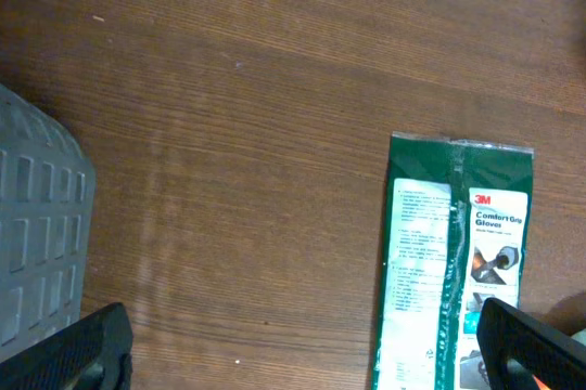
To be in line with the grey perforated bin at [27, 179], the fingertips should slide 16.2 centimeters left.
Measured along the approach axis, the fingertips are short of the grey perforated bin by 11.5 centimeters.
